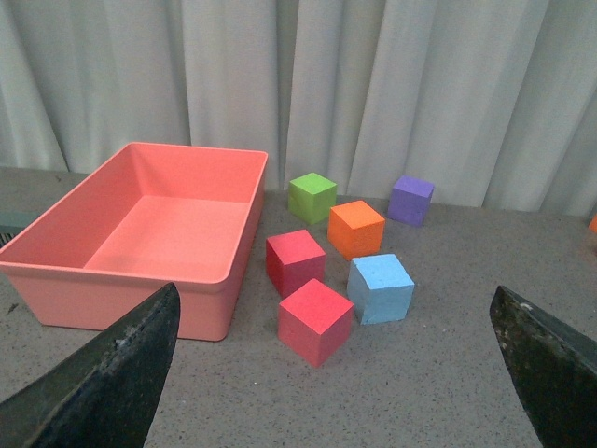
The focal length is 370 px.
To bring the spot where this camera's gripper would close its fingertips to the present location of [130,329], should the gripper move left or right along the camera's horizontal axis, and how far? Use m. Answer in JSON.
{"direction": "left", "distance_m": 0.045}

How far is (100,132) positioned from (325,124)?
1.438 feet

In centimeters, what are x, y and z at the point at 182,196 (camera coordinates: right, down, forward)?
(-21.2, -6.1, 68.2)

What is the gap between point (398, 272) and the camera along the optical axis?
1.488 feet

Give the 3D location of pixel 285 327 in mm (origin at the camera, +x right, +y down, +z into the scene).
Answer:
(-13, 108, 412)

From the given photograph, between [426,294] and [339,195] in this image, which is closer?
[426,294]

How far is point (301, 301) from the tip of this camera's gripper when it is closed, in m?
0.31

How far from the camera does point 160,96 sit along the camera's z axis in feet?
2.17

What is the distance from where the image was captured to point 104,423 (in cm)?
6.7

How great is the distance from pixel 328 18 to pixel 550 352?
1.952ft

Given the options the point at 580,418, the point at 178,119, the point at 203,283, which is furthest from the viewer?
the point at 178,119

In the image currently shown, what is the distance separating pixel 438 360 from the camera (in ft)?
1.38

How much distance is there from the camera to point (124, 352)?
72mm

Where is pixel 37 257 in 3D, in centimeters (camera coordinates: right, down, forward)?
(-29.9, 3.2, 42.3)

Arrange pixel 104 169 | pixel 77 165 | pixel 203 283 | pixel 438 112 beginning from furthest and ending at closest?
1. pixel 77 165
2. pixel 438 112
3. pixel 104 169
4. pixel 203 283

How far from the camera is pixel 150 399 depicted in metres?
0.08

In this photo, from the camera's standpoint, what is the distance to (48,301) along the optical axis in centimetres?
39.7

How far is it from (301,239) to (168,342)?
40.8cm

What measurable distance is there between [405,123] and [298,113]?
7.27 inches

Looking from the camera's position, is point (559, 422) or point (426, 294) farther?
point (426, 294)

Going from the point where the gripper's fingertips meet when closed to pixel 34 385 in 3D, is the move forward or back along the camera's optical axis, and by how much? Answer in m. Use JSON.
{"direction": "back", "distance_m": 0.038}

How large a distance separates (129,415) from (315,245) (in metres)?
0.42

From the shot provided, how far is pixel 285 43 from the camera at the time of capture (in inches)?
24.08

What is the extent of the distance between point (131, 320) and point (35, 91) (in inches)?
31.03

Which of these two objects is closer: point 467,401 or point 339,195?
point 467,401

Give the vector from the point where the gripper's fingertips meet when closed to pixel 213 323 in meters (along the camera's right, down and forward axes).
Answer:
(-0.102, 0.083, 0.299)

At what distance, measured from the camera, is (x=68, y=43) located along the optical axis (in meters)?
0.64
